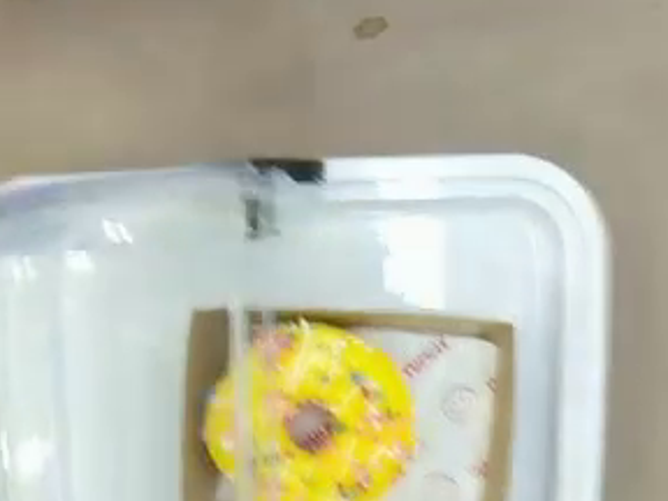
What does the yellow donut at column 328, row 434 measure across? 0.084 meters.
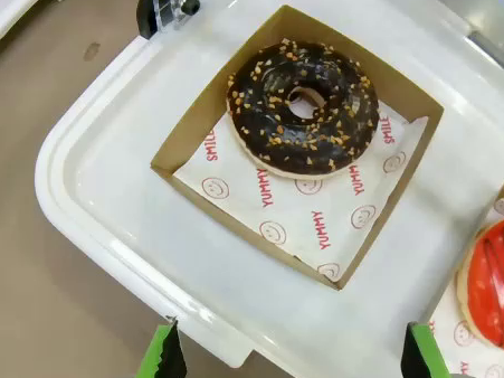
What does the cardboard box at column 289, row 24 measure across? 0.133 meters.
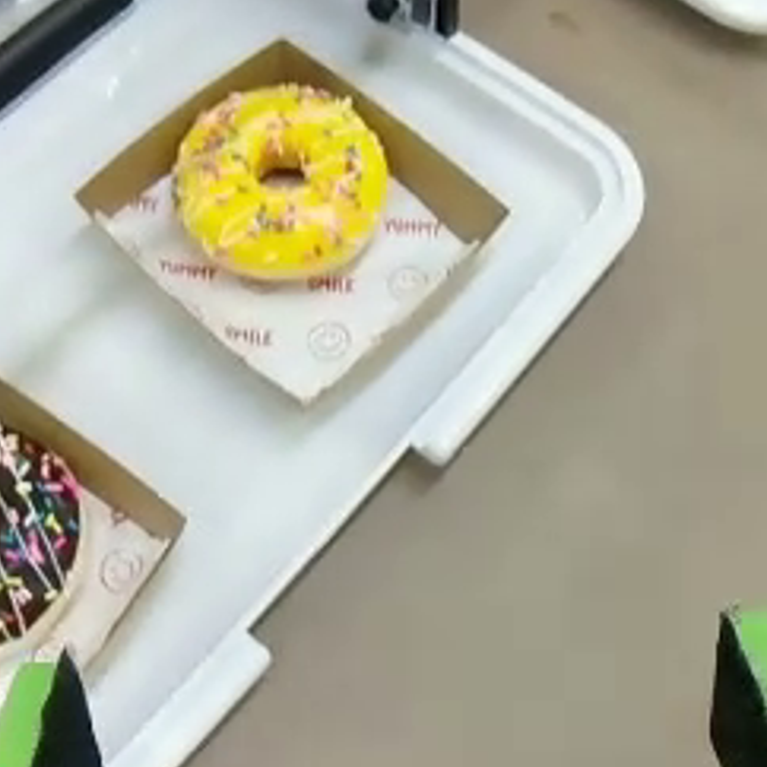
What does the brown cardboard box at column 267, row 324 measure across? 0.143 meters.
